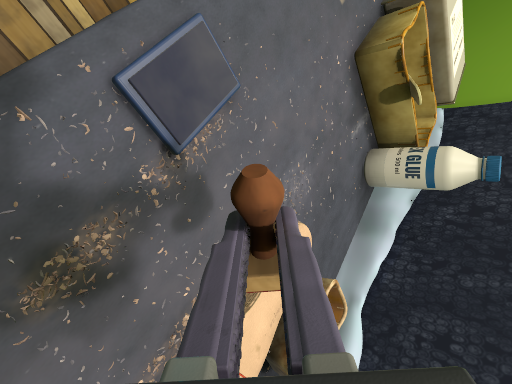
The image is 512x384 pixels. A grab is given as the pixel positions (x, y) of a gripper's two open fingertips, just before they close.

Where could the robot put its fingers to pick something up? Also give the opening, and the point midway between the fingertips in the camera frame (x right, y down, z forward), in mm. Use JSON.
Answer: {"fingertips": [[148, 29], [215, 128]], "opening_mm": 90, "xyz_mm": [-58, -89, 236]}

